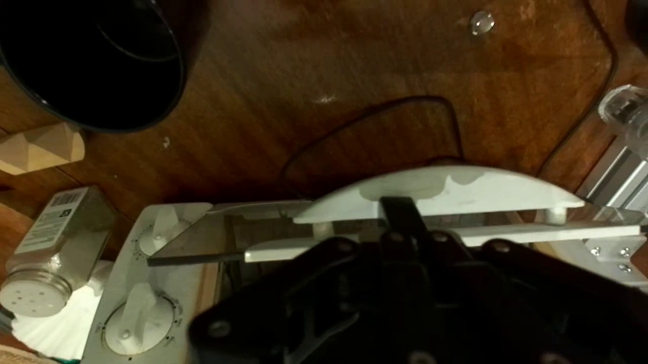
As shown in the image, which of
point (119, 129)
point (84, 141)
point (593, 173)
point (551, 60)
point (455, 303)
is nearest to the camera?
point (455, 303)

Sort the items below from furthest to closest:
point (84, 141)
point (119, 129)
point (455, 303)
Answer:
point (84, 141) > point (119, 129) > point (455, 303)

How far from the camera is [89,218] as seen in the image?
31.4 cm

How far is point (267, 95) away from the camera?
0.989 feet

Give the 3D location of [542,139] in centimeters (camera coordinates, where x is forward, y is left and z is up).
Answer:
(36.5, -21.2, 4.4)

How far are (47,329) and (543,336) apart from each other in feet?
1.600

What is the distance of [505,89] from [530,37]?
45 mm

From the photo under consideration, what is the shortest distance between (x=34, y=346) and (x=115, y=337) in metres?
0.255

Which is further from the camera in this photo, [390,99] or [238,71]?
[390,99]

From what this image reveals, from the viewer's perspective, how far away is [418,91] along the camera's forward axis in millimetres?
316

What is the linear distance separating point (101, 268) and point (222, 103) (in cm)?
21.3

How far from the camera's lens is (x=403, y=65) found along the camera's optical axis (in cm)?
30.0

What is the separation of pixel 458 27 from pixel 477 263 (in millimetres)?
239

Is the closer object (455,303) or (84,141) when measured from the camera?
(455,303)

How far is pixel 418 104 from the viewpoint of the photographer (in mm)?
325

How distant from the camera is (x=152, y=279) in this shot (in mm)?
264

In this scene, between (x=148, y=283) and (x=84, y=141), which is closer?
(x=148, y=283)

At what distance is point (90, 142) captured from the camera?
0.307m

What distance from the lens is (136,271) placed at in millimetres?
269

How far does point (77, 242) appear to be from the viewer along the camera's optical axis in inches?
11.48

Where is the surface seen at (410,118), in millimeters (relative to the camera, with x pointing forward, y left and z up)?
(332, -75, 59)

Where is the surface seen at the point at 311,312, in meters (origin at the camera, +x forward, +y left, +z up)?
(0.109, 0.004, -0.038)

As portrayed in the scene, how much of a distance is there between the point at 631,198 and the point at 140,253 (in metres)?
0.457
